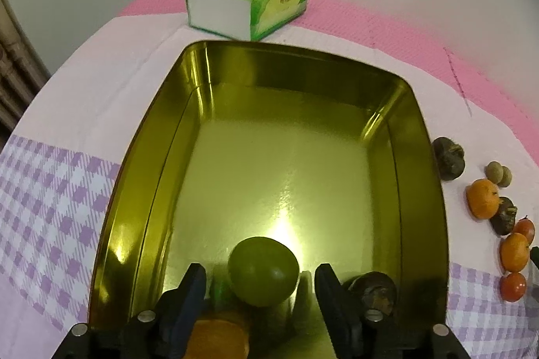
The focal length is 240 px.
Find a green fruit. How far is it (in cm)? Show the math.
Position in the image: (263, 268)
Endpoints: (229, 271), (299, 271)
Size in the image = 299 - 229 = 70 px
Actual size ≈ 3.6 cm
Distance = focal length × actual size / size in the image = 240 × 3.6 / 70 = 12.3 cm
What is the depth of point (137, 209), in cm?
12.7
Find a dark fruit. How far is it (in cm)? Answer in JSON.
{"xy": [448, 153], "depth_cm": 15.9}
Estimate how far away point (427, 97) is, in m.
0.212
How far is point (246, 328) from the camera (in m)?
0.130
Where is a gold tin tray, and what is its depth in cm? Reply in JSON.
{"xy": [306, 149], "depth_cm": 17.2}
